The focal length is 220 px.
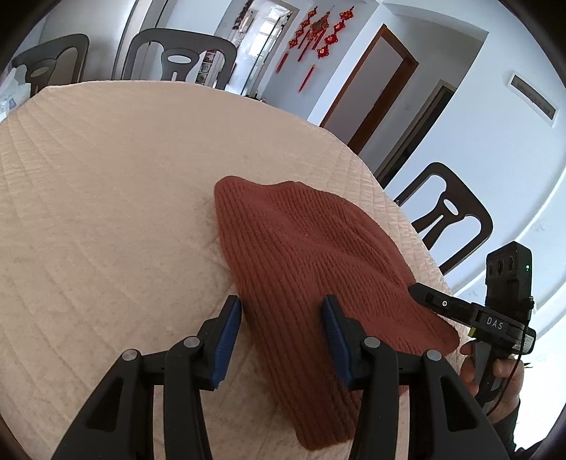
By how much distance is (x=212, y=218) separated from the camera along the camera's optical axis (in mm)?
196

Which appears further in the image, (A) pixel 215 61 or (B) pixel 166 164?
(A) pixel 215 61

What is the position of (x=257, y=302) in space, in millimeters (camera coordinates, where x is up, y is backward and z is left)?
(-37, -131, 14)

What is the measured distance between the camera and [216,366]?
0.229 ft

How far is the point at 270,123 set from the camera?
46.5 centimetres

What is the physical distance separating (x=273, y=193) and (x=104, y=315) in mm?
186

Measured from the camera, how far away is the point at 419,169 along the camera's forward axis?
3.833ft

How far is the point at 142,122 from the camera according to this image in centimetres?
25.7

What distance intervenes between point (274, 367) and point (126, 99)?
1.666 feet

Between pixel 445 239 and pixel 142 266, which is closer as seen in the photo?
pixel 142 266

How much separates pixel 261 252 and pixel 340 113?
2766 mm

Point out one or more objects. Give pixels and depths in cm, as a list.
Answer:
- quilted beige table cover [106, 198]: 15.2 cm
- rust-red ribbed knit garment [311, 255]: 16.4 cm

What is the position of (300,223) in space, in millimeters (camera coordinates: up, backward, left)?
(17, -197, -19)

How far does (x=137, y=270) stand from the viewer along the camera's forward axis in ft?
0.432

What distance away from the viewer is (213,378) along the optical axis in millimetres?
65

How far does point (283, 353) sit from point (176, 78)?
0.861 metres

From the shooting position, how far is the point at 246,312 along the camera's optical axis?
5.07 inches

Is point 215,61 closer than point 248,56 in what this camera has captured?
Yes
